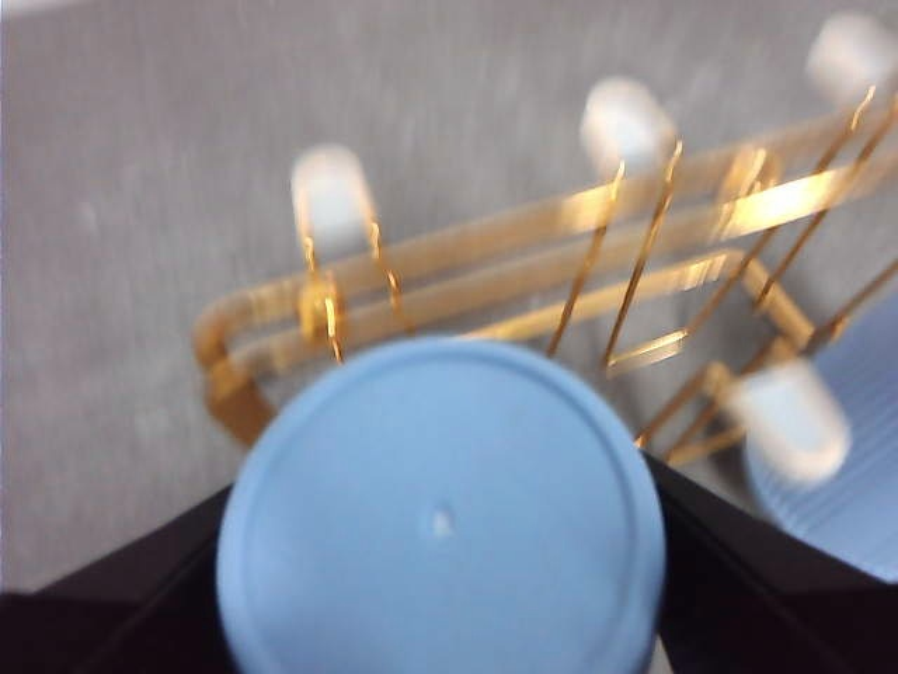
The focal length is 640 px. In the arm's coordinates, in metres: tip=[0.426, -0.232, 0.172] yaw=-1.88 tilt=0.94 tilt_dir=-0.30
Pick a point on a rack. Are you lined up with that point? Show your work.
Rack: at (533, 267)
Spot straight below the gripper: (459, 466)
Error right in the picture ≈ 0.037 m
Error up in the picture ≈ 0.169 m
Picture right, in the arm's axes = (cos(yaw), sin(yaw)) = (cos(-1.88), sin(-1.88)) = (-0.304, -0.953)
Picture up, in the arm's axes = (-sin(yaw), cos(yaw)) = (0.953, -0.304)
Move = error right × picture right + error up × picture up = 0.037 × (-0.304, -0.953) + 0.169 × (0.953, -0.304) = (0.150, -0.087) m
New position = tip + move = (0.426, -0.232) + (0.150, -0.087) = (0.576, -0.319) m
Distance to move = √(0.150² + (-0.087)²) = 0.173 m
Lined up (within 0.02 m)? 0.173 ≥ 0.02, so no
